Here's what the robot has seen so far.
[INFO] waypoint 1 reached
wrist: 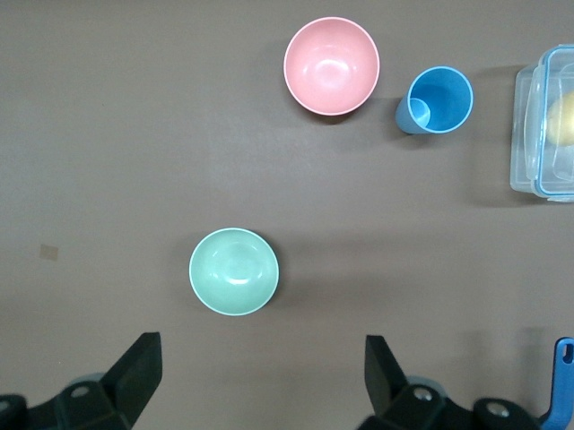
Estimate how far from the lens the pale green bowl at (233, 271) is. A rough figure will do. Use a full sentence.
The distance between the lens and the pale green bowl at (233, 271) is 57 centimetres.
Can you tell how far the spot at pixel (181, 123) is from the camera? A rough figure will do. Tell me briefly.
The depth of the spot at pixel (181, 123) is 55 centimetres.
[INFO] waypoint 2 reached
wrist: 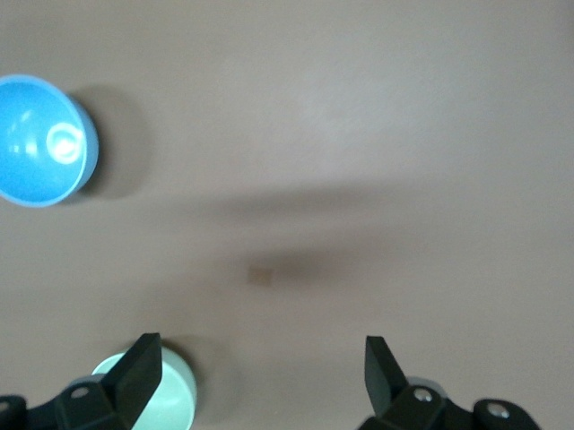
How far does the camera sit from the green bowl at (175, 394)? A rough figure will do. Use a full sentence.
The camera depth at the green bowl at (175, 394) is 45 centimetres.
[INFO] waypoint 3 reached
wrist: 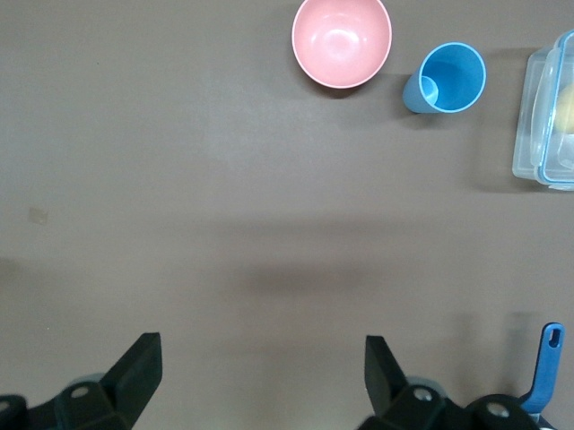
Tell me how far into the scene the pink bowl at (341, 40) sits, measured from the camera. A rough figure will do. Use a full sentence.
The camera depth at the pink bowl at (341, 40) is 51 centimetres.
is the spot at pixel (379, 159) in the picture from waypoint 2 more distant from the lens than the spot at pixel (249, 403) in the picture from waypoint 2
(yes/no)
no
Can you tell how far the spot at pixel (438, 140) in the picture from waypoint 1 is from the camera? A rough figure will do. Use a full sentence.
The spot at pixel (438, 140) in the picture from waypoint 1 lies at roughly 55 centimetres from the camera.
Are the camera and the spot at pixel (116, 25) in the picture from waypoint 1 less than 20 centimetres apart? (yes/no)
no
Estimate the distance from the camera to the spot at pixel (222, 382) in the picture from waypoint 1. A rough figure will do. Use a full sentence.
Judging by eye, the spot at pixel (222, 382) in the picture from waypoint 1 is 59 centimetres from the camera.
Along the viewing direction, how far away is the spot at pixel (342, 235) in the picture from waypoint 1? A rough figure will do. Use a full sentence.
The z-distance from the camera to the spot at pixel (342, 235) in the picture from waypoint 1 is 57 centimetres.
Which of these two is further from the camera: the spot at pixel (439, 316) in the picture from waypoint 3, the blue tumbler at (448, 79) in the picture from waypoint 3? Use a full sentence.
In terms of distance to the camera, between the spot at pixel (439, 316) in the picture from waypoint 3 and the blue tumbler at (448, 79) in the picture from waypoint 3 the larger belongs to the spot at pixel (439, 316) in the picture from waypoint 3.
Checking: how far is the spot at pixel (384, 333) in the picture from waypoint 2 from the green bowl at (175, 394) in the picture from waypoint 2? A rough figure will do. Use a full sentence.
The green bowl at (175, 394) in the picture from waypoint 2 lies at a distance from the spot at pixel (384, 333) in the picture from waypoint 2 of about 28 centimetres.
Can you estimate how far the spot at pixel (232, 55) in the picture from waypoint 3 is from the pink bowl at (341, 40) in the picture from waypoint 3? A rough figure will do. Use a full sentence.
The straight-line distance between the pink bowl at (341, 40) in the picture from waypoint 3 and the spot at pixel (232, 55) in the picture from waypoint 3 is 17 centimetres.
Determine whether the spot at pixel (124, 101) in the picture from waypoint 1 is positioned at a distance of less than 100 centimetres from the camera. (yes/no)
yes
